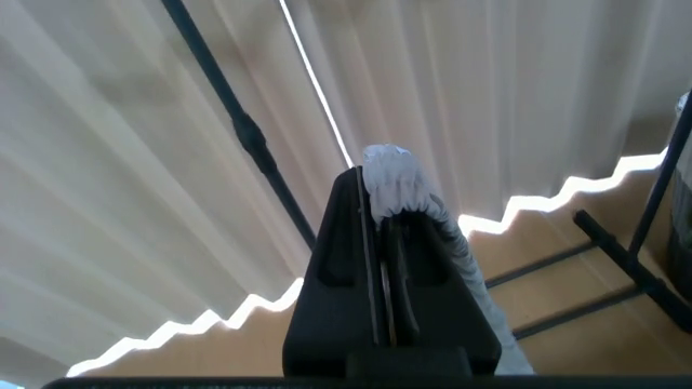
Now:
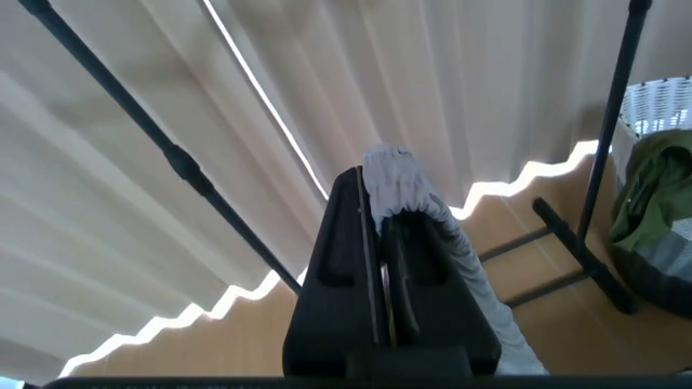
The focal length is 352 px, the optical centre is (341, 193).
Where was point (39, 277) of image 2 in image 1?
[55, 270]
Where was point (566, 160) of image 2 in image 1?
[610, 175]
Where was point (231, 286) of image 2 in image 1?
[252, 295]
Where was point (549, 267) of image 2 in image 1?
[597, 282]
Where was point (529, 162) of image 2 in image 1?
[570, 177]
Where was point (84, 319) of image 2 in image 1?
[95, 320]
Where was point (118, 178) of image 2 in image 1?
[153, 166]
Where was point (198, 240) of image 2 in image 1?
[225, 239]
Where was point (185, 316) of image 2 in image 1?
[200, 322]
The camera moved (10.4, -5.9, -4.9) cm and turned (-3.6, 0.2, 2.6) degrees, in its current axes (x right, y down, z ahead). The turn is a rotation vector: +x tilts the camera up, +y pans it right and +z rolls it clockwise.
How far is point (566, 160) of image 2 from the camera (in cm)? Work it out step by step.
Same point in image 1: (610, 175)
Lens distortion: small
Corrected for the turn = (610, 175) rotated by (3.6, -0.2, -2.6) degrees = (608, 141)
Parallax in x = 608 - 566 = 42 px
Pixels from centre = 608 - 341 = 267 px
Depth = (focal length · move right - pixels from centre · move ahead) / parallax = (352 · 10.4 - 267 · (-4.9)) / 42 = (3660.8 - (-1308.3)) / 42 = 4969.1 / 42 = 118.3 cm
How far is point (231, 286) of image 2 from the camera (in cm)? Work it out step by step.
Same point in image 1: (252, 295)
Lens distortion: small
Corrected for the turn = (252, 295) rotated by (3.6, -0.2, -2.6) degrees = (256, 275)
Parallax in x = 256 - 231 = 25 px
Pixels from centre = 256 - 341 = -85 px
Depth = (focal length · move right - pixels from centre · move ahead) / parallax = (352 · 10.4 - (-85) · (-4.9)) / 25 = (3660.8 - 416.5) / 25 = 3244.3 / 25 = 129.8 cm
